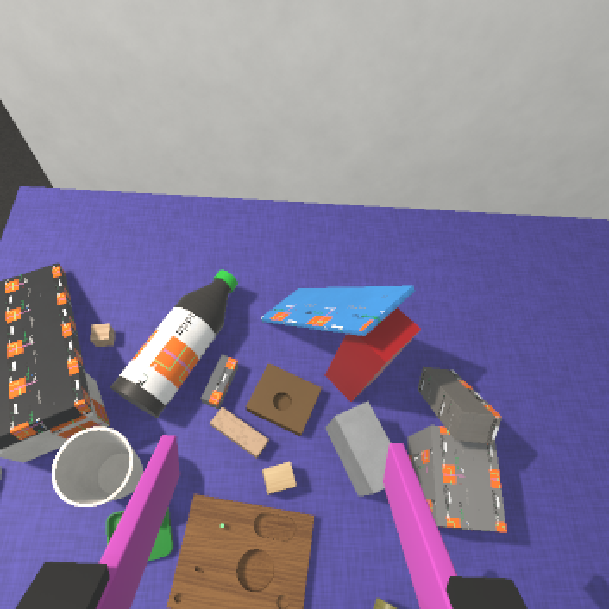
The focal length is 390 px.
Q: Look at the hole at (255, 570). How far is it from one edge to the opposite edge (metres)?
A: 0.039
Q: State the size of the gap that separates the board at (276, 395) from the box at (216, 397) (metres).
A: 0.031
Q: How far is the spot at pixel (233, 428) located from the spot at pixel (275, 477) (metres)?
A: 0.073
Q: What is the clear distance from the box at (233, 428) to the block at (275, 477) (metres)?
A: 0.016
